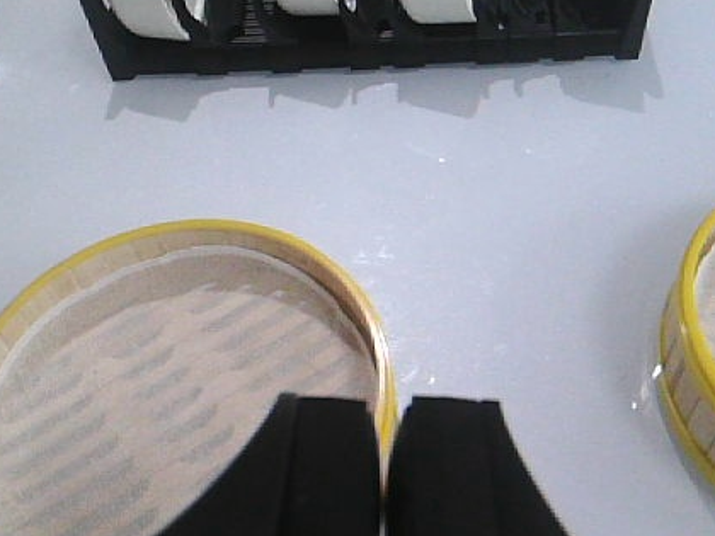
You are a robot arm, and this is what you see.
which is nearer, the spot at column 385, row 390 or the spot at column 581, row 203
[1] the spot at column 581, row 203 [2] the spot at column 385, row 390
[2] the spot at column 385, row 390
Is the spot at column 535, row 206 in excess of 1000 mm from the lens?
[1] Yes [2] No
[2] No
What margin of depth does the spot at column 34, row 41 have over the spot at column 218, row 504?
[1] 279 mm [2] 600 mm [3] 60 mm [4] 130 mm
[2] 600 mm
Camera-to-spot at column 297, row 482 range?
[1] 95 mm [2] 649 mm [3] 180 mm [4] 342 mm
[1] 95 mm
